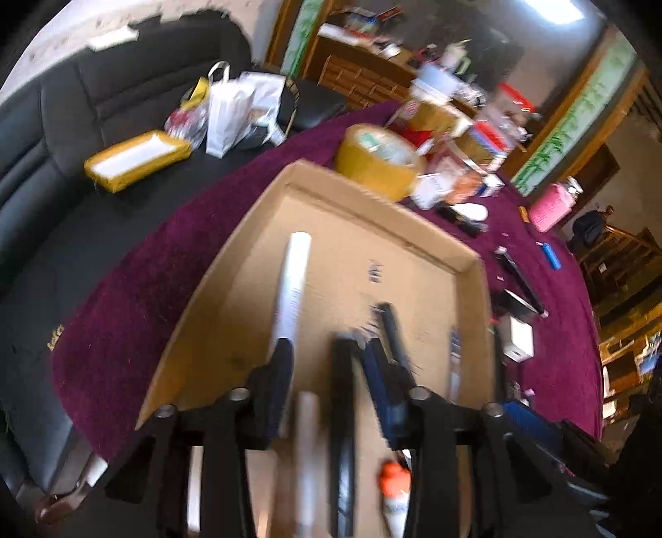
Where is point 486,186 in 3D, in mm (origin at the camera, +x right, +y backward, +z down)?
(311, -410, -182)

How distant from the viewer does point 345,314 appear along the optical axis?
0.186 meters

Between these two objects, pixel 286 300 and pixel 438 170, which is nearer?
pixel 286 300

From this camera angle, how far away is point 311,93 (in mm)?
956

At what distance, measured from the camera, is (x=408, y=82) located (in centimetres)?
87.7

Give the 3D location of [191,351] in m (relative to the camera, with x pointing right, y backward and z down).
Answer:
(-0.080, -0.128, 0.042)

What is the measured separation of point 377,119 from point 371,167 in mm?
263

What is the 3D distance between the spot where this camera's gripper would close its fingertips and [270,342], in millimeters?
44

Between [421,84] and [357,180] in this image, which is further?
[421,84]

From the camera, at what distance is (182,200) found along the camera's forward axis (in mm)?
573

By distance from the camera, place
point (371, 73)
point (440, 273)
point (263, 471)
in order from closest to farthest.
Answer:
1. point (263, 471)
2. point (440, 273)
3. point (371, 73)

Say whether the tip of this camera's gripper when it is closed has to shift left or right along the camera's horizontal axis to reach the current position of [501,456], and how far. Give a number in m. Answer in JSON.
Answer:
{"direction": "right", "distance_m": 0.047}

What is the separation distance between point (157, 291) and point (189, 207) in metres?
0.085

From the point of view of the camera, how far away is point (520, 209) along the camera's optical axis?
51.0cm

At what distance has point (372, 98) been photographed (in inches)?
40.06

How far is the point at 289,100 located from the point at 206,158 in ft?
1.593

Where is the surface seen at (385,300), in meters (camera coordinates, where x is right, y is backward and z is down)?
(0.046, -0.204, 0.018)

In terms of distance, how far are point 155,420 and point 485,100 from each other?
4.682ft

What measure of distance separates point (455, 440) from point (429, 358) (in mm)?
148

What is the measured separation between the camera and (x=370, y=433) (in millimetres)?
146

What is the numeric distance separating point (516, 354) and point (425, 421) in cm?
26.2

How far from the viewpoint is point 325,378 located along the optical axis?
158mm

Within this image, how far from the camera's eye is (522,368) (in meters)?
0.240

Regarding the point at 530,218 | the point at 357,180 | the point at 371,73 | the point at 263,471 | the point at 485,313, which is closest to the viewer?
the point at 263,471

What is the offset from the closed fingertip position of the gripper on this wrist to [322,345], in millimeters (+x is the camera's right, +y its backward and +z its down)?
(-5, -38, 11)

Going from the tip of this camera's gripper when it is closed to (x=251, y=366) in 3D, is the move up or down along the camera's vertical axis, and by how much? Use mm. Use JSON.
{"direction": "down", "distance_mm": 21}

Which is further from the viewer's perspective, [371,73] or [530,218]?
[371,73]
